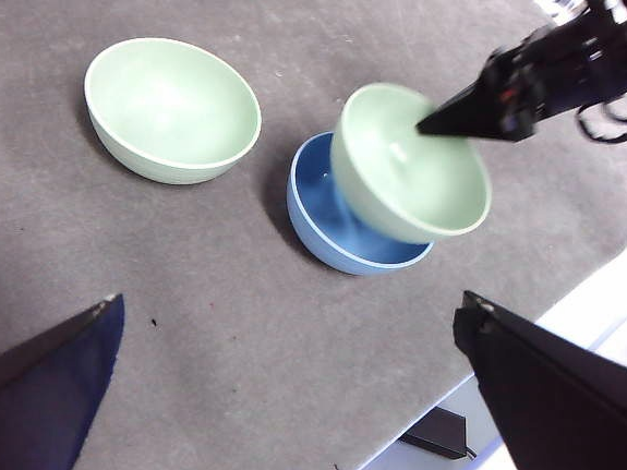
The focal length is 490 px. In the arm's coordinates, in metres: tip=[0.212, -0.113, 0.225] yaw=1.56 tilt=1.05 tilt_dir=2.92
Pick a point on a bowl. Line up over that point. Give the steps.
Bowl: at (173, 111)
Where the gripper would land: (167, 468)
Error right in the image ≈ -0.039 m
Error up in the image ≈ 0.283 m
Image right, in the arm's axes = (cos(yaw), sin(yaw)) = (cos(1.56), sin(1.56)) = (0.011, 1.000)
Image up, in the arm's axes = (-sin(yaw), cos(yaw)) = (-1.000, 0.011)
Move = error right * image right + error up * image up = -0.039 * (0.011, 1.000) + 0.283 * (-1.000, 0.011) = (-0.283, -0.036) m
Target = tip + move = (0.212, -0.113) + (-0.283, -0.036) = (-0.071, -0.149) m
Length of the move = sqrt((-0.283)^2 + (-0.036)^2) = 0.285 m
Already lined up (within 0.02 m)? 0.285 >= 0.02, so no
